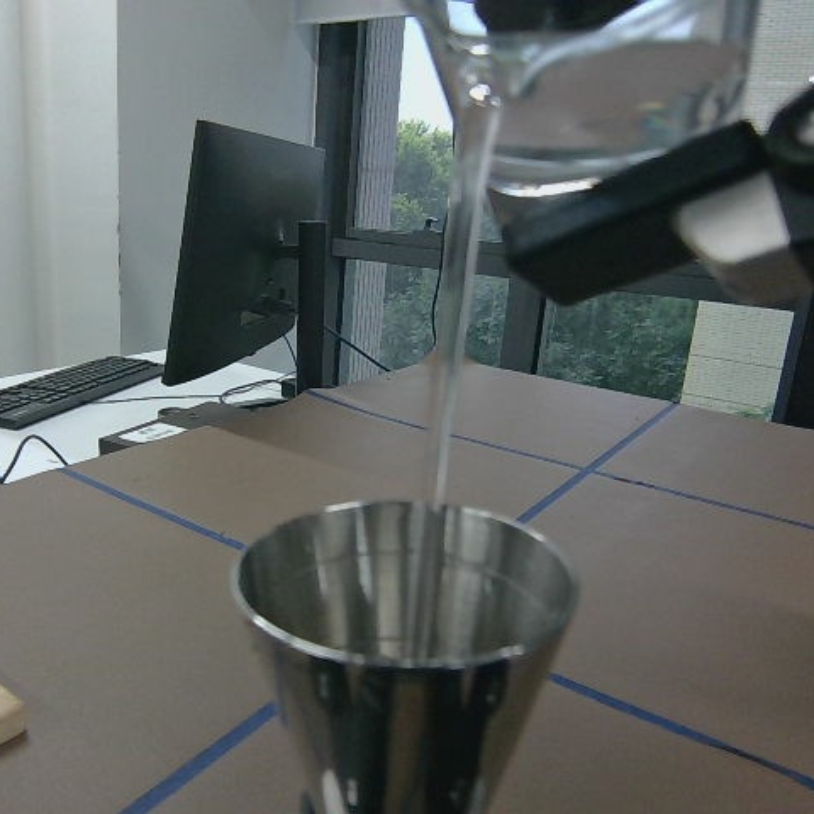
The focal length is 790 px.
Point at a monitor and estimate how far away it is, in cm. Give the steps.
Pixel: (251, 228)
Edges: (242, 358), (270, 137)
Apparent span = √((270 - 242)² + (358 - 137)²) = 223 px
Actual span ≈ 30.9 cm
Depth = focal length · actual span / apparent span = 790 · 30.9 / 223 = 109.5 cm
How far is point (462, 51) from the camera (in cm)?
12.1
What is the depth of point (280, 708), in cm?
29.1
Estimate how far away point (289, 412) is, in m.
1.021
